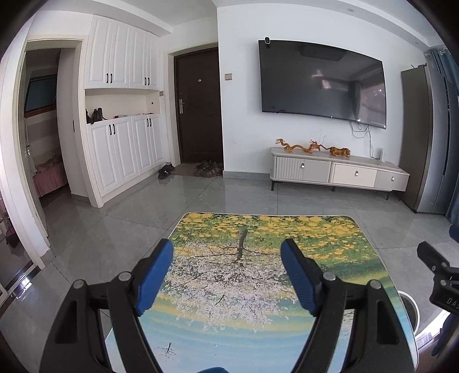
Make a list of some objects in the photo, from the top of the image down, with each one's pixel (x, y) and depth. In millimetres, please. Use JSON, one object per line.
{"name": "black flat-screen television", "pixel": [297, 77], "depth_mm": 1480}
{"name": "dark brown door", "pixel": [198, 92], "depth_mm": 2465}
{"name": "black handbag", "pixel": [97, 115], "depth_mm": 1433}
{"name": "white cabinet", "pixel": [140, 123], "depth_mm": 2108}
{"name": "white cabinet", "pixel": [123, 137], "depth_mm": 1842}
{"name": "amber dragon figurine", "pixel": [314, 145], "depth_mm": 1692}
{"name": "white cabinet", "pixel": [102, 150], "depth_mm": 1563}
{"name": "amber dragon figurine", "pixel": [334, 151], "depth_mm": 1623}
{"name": "white cabinet", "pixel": [157, 153], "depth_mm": 2578}
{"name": "dark shoe", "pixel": [204, 164], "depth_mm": 2446}
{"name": "white tv cabinet", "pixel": [317, 167], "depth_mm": 1605}
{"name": "dark shoe", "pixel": [214, 170], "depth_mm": 2288}
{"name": "dark shoe", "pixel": [163, 174], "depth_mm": 2376}

